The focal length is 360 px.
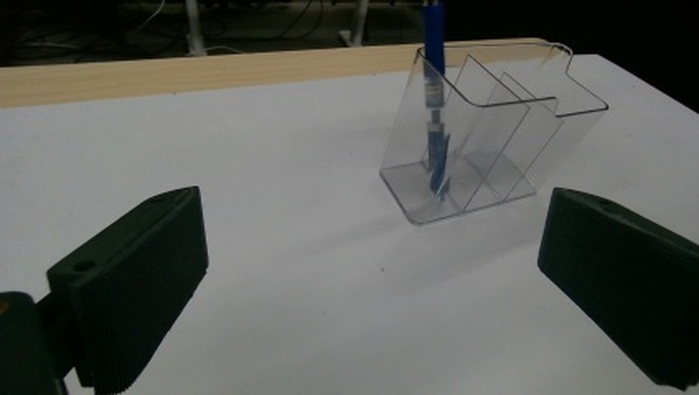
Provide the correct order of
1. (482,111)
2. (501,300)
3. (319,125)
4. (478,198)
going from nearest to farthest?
(482,111) < (501,300) < (478,198) < (319,125)

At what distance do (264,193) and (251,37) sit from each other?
1.612m

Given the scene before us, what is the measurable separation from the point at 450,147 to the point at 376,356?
0.122m

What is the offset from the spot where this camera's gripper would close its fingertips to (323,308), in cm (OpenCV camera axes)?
(-2.4, 5.7, 8.9)

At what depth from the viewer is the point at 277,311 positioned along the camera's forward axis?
0.196 metres

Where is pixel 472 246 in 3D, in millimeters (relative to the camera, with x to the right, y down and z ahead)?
(87, 34, 248)

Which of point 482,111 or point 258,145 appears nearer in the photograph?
point 482,111

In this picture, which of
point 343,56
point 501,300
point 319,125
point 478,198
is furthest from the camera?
point 343,56

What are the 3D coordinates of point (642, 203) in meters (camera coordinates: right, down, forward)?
(0.259, 0.006, 0.311)

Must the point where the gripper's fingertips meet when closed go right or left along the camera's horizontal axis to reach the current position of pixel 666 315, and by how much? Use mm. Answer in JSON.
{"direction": "right", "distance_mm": 49}

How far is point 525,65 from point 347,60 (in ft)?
0.751

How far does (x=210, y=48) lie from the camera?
4.950 feet

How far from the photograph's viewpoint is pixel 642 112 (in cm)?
43.0

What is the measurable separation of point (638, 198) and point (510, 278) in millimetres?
180

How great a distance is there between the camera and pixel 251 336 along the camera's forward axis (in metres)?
0.185

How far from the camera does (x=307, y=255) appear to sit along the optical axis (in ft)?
0.730

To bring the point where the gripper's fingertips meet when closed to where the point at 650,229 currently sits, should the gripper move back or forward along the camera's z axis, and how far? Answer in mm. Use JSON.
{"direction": "back", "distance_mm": 42}

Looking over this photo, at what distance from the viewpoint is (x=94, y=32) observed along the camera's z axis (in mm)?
1282

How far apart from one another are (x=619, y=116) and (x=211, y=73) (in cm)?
46.1

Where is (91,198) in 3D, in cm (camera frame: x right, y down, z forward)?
(-16.2, 0.1, 22.3)

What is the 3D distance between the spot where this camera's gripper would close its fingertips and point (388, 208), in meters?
0.148

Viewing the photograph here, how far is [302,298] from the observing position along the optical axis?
20.3 centimetres

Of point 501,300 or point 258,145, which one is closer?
point 501,300

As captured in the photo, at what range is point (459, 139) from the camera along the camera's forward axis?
0.194 metres

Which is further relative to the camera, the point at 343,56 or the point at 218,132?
the point at 343,56

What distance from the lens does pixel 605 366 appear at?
20.5 centimetres

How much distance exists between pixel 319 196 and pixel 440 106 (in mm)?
106
